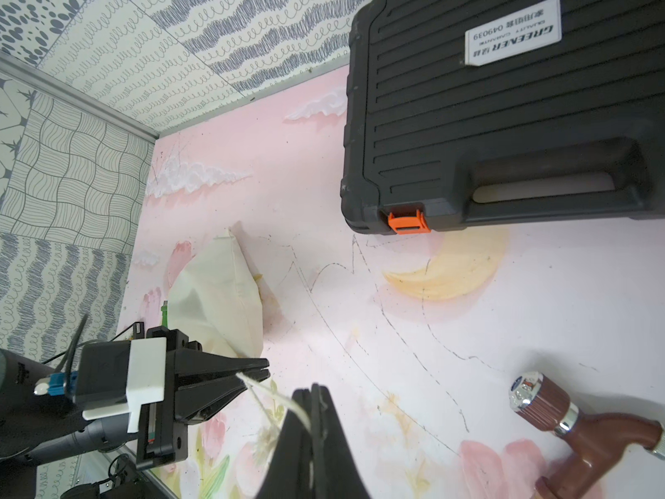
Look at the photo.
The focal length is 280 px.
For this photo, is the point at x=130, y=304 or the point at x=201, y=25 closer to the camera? The point at x=201, y=25
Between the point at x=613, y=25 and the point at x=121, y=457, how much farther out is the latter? 0.330 m
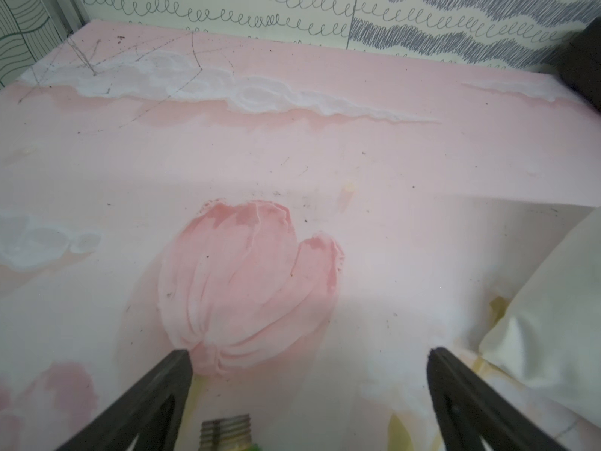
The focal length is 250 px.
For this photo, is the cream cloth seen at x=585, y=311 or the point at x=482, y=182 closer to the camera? The cream cloth seen at x=585, y=311
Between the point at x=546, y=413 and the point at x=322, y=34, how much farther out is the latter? 0.242 m
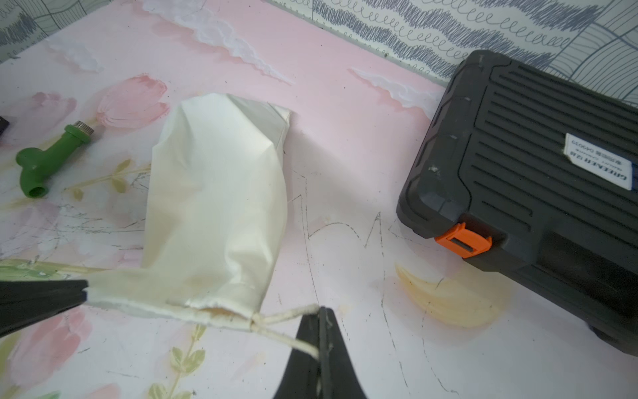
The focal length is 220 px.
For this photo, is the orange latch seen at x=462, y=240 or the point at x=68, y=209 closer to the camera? The orange latch seen at x=462, y=240
